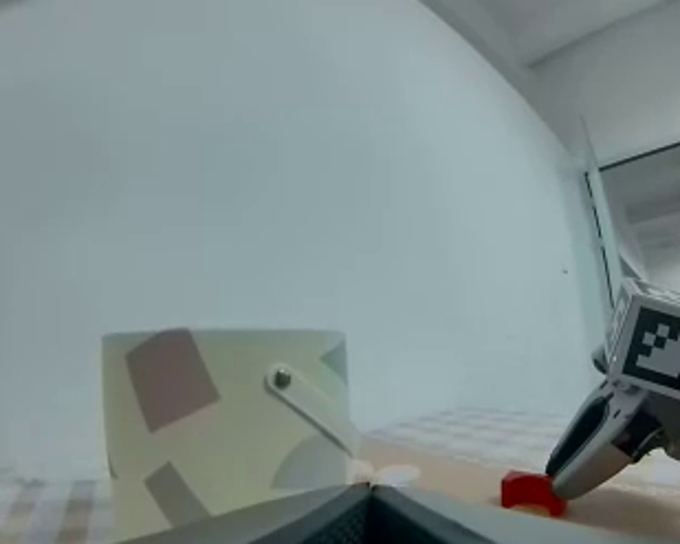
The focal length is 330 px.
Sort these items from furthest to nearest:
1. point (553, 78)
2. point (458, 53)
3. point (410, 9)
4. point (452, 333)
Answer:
point (553, 78), point (458, 53), point (410, 9), point (452, 333)

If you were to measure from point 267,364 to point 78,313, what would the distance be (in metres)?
0.41

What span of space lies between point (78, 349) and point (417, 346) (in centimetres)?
67.3

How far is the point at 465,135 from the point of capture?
46.51 inches

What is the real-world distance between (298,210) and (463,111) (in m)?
0.96

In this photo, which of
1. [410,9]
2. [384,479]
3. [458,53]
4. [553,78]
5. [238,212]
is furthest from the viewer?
[553,78]

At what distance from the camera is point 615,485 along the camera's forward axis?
0.802 feet

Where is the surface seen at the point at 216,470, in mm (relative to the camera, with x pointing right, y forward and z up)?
(-64, 146, -98)

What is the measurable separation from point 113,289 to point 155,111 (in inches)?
12.70

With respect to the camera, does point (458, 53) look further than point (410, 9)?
Yes

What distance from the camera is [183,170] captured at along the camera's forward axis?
0.55 m

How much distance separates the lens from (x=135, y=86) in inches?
20.75

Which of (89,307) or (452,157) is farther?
(452,157)

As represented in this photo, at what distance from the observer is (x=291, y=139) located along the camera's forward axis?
2.297ft

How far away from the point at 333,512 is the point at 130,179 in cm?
57.8

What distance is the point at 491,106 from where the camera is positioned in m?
1.45

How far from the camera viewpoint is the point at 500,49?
233.7 cm

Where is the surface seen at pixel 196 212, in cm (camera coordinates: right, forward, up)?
(-24.1, 54.8, 10.3)

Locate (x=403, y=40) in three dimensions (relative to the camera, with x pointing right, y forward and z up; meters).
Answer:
(0.214, 1.101, 0.857)

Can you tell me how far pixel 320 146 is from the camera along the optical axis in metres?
0.74

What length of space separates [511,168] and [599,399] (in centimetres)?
140.5

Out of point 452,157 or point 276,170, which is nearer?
point 276,170

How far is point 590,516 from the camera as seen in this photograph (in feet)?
0.67
